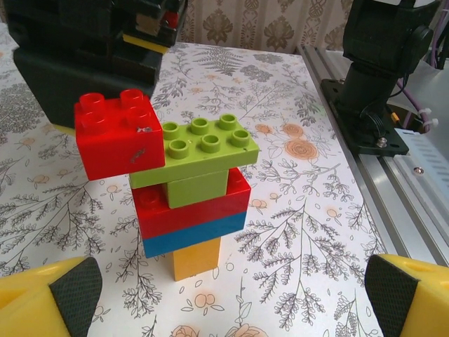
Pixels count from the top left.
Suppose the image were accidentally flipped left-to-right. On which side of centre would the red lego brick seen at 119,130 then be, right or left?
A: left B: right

B

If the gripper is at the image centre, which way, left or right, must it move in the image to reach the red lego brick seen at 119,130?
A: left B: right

A

